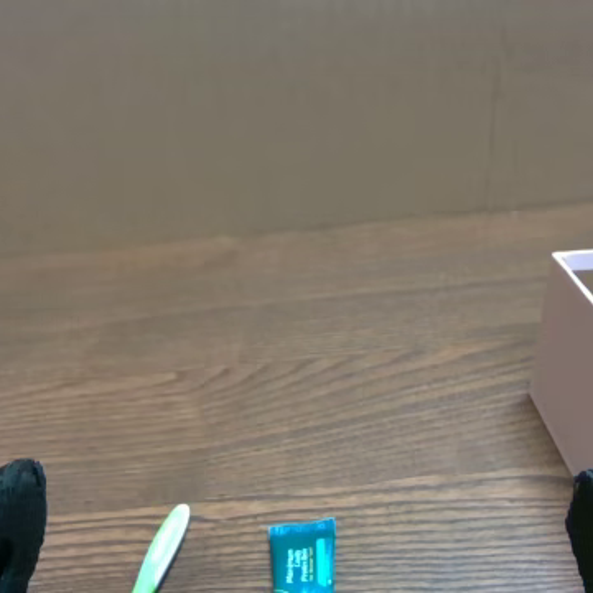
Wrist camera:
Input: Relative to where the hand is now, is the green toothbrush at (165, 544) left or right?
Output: Left
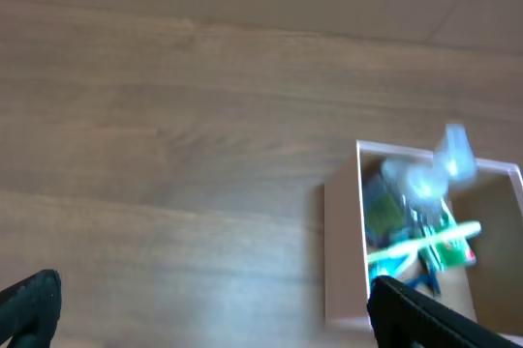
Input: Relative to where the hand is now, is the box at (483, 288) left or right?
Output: Right
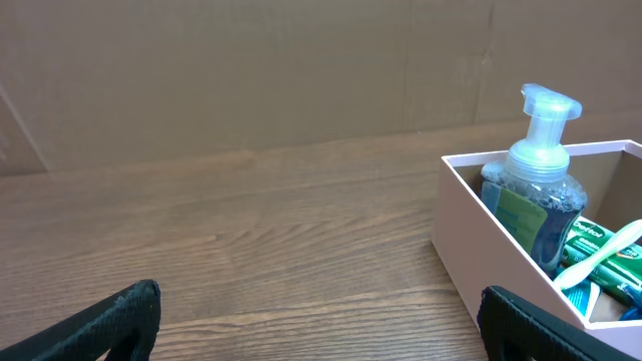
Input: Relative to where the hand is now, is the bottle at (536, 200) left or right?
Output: Right
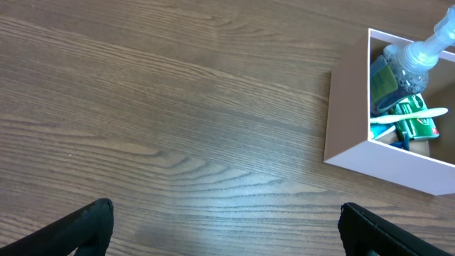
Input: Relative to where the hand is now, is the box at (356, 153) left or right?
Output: Right
